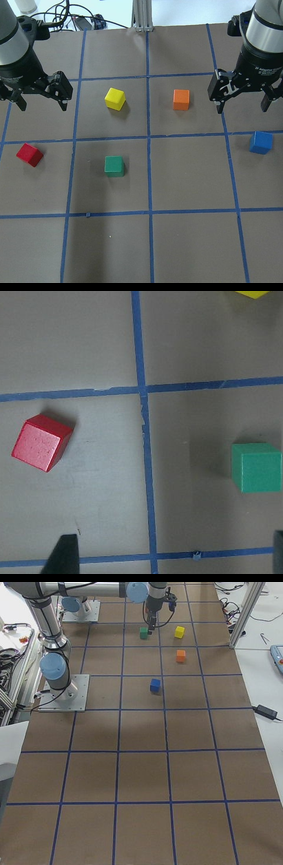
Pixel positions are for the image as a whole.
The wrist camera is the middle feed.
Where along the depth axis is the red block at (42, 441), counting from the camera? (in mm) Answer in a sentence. The estimated depth of the red block at (42, 441) from the camera is 377 mm.
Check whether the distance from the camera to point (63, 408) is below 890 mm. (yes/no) Yes
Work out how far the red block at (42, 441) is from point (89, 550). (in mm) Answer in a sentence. The distance of the red block at (42, 441) from point (89, 550) is about 182 mm.
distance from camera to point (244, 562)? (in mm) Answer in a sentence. The range from the camera to point (244, 562) is 457 mm.
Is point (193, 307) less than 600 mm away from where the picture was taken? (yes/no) Yes
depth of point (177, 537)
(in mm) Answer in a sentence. Point (177, 537) is at a depth of 451 mm.
